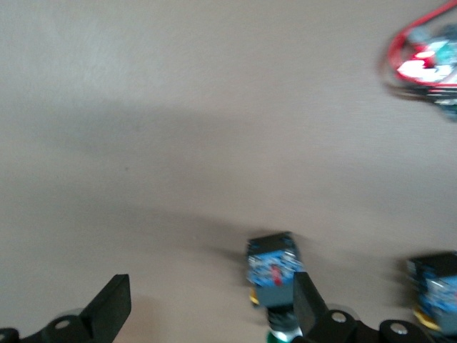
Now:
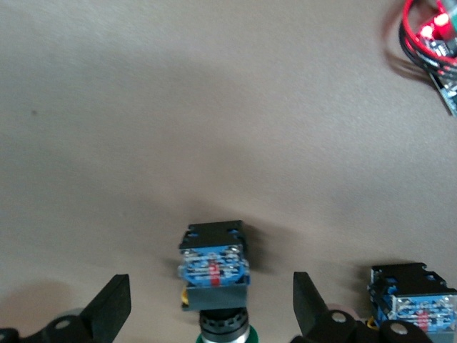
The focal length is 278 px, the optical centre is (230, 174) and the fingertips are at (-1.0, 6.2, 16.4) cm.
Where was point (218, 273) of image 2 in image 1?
[279, 274]
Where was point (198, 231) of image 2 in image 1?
[258, 243]
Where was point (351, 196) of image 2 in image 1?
[379, 200]
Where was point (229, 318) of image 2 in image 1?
[290, 310]
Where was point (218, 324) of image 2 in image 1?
[283, 317]
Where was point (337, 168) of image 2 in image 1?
[363, 179]
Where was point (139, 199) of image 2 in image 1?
[208, 223]
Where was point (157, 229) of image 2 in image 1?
[225, 245]
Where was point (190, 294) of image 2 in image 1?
[258, 294]
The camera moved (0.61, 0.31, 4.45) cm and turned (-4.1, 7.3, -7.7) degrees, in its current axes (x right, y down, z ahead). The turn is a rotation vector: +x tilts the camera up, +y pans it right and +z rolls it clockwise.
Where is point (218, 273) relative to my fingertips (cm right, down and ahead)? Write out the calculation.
Same point in image 1: (279, 274)
Lens distortion: small
Without the rotation = (279, 274) rotated by (4.1, -7.3, 7.7) degrees = (230, 254)
Disparity in y = 254 - 273 = -19 px
Pixels from centre = 254 - 174 = 80 px
Depth = (focal length * move down - pixels from centre * move ahead) / disparity = (278 * 0.31 - 80 * 4.45) / (-19) = (86.18 - 356) / (-19) = -269.82 / (-19) = 14.2 cm
Right of the camera = (x - centre x) * depth / focal length = (218 - 230) * 14.2 / 278 = -0.6 cm
Down from the camera = (y - centre y) * depth / focal length = (273 - 174) * 14.2 / 278 = 5.1 cm
Offset = (right, down, depth) - fingertips = (-0.6, 5.1, 14.2) - (-1.0, 6.2, 16.4) = (0.4, -1.1, -2.2) cm
Between the fingers? maybe
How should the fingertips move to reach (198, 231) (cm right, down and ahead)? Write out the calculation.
Same point in image 1: (258, 243)
Lens distortion: small
Without the rotation = (258, 243) rotated by (4.1, -7.3, 7.7) degrees = (214, 223)
Disparity in x = 214 - 198 = 16 px
Pixels from centre = 214 - 230 = -16 px
Depth = (focal length * move right - pixels from centre * move ahead) / disparity = (278 * 0.61 - (-16) * 4.45) / 16 = (169.58 - (-71.2)) / 16 = 240.78 / 16 = 15.0 cm
Right of the camera = (x - centre x) * depth / focal length = (198 - 230) * 15.0 / 278 = -1.7 cm
Down from the camera = (y - centre y) * depth / focal length = (231 - 174) * 15.0 / 278 = 3.1 cm
Offset = (right, down, depth) - fingertips = (-1.7, 3.1, 15.0) - (-1.0, 6.2, 16.4) = (-0.7, -3.1, -1.4) cm
Between the fingers? no
